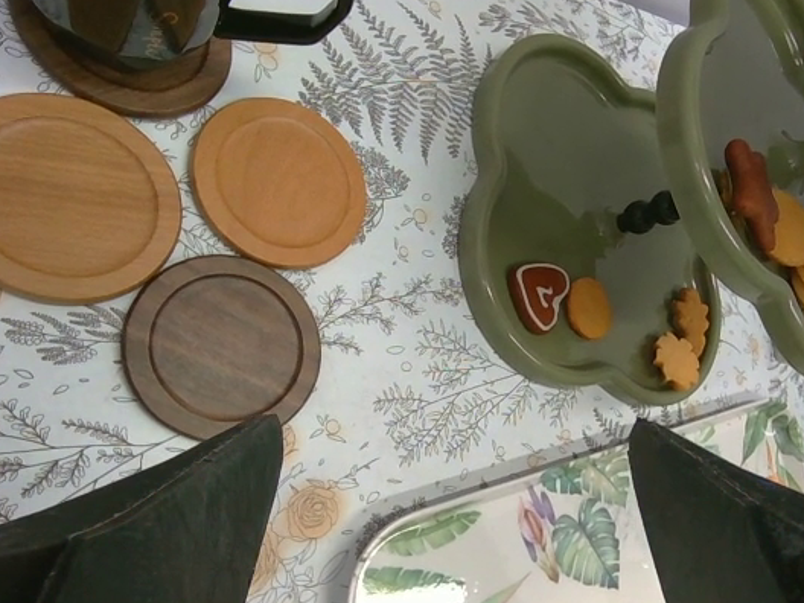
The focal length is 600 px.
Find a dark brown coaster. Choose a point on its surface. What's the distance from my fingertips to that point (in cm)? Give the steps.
Where the fingertips would meet: pixel (456, 432), depth ≈ 14.9 cm
Dark brown coaster: pixel (221, 346), depth ≈ 28.0 cm
Ahead = object depth - fingertip depth = 28.0 - 14.9 = 13.1 cm
Right of the fingertips ≈ -11.1 cm
Down from the fingertips ≈ -2.4 cm
Total distance = √(ahead² + right² + down²) = √(13.1² + (-11.1)² + (-2.4)²) = 17.3 cm
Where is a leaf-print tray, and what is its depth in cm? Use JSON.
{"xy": [509, 602], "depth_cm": 35.4}
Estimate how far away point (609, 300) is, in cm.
43.2
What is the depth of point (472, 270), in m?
0.36
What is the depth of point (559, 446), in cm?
39.7
